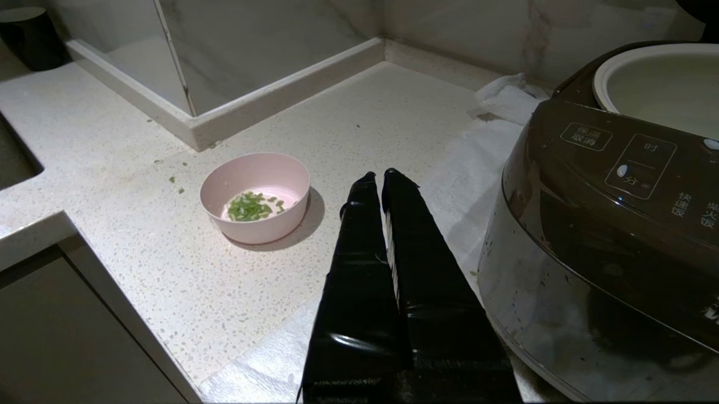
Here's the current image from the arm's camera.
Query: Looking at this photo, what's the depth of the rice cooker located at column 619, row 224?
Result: Approximately 0.172 m
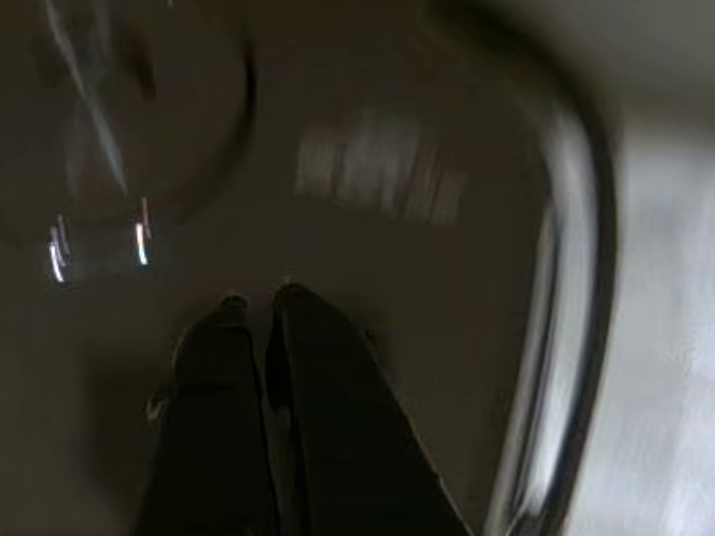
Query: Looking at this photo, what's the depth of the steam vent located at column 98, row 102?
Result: Approximately 0.285 m
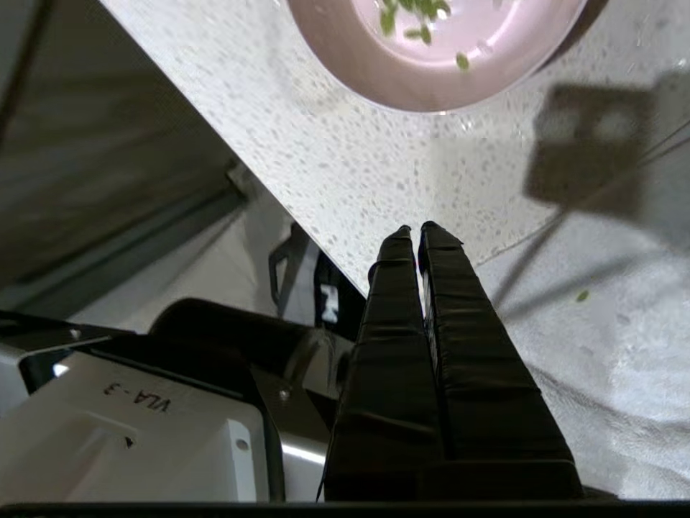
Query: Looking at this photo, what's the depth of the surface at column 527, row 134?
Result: Approximately 0.214 m
